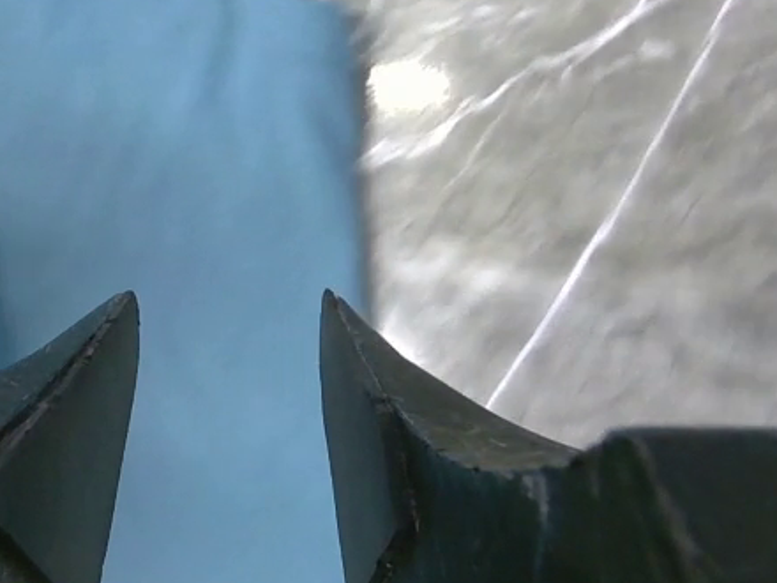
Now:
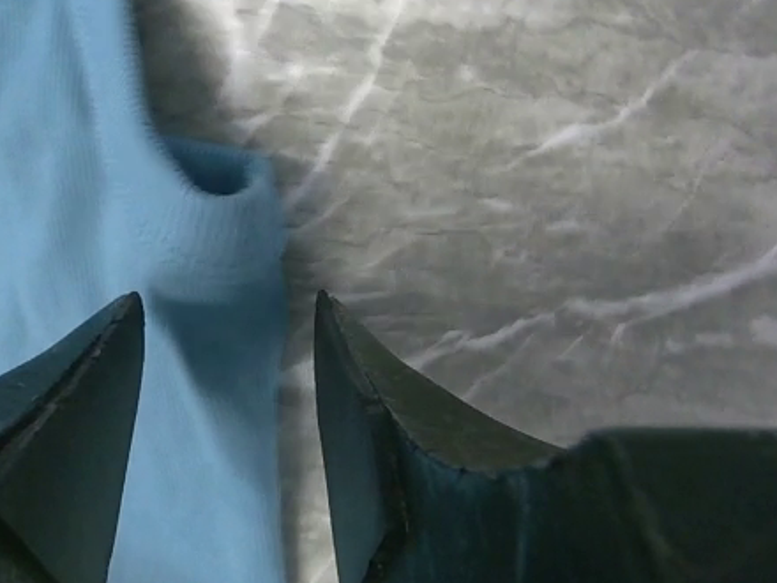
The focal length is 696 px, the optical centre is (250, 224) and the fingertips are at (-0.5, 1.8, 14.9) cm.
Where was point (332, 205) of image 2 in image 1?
[385, 33]
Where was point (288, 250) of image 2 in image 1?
[360, 68]
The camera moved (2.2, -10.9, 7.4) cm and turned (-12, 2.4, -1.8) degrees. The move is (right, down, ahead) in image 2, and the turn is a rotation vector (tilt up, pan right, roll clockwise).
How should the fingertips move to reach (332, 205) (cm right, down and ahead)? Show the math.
In image 1: (385, 33)
Lens distortion: small
Without the rotation = (385, 33) rotated by (12, -2.4, 1.8) degrees = (374, -129)
Disparity in y = -129 - 205 = -334 px
Pixels from centre = -129 - 224 = -353 px
Depth = (focal length * move down - pixels from centre * move ahead) / disparity = (696 * (-10.9) - (-353) * 7.4) / (-334) = (-7586.4 - (-2612.2)) / (-334) = -4974.2 / (-334) = 14.9 cm
Right of the camera = (x - centre x) * depth / focal length = (332 - 250) * 14.9 / 696 = 1.8 cm
Down from the camera = (y - centre y) * depth / focal length = (205 - 224) * 14.9 / 696 = -0.4 cm
From the fingertips = (right, down, depth) - fingertips = (1.8, -0.4, 14.9) - (-0.5, 1.8, 14.9) = (2.3, -2.2, 0.0) cm
Would closing now pinch that exact spot? no
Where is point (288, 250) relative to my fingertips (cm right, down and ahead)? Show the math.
In image 1: (360, 68)
Lens distortion: small
Without the rotation = (360, 68) rotated by (12, -2.4, 1.8) degrees = (345, -90)
Disparity in y = -90 - 250 = -340 px
Pixels from centre = -90 - 224 = -314 px
Depth = (focal length * move down - pixels from centre * move ahead) / disparity = (696 * (-10.9) - (-314) * 7.4) / (-340) = (-7586.4 - (-2323.6)) / (-340) = -5262.8 / (-340) = 15.5 cm
Right of the camera = (x - centre x) * depth / focal length = (288 - 250) * 15.5 / 696 = 0.8 cm
Down from the camera = (y - centre y) * depth / focal length = (250 - 224) * 15.5 / 696 = 0.6 cm
From the fingertips = (right, down, depth) - fingertips = (0.8, 0.6, 15.5) - (-0.5, 1.8, 14.9) = (1.3, -1.2, 0.6) cm
Would closing now pinch that exact spot? maybe
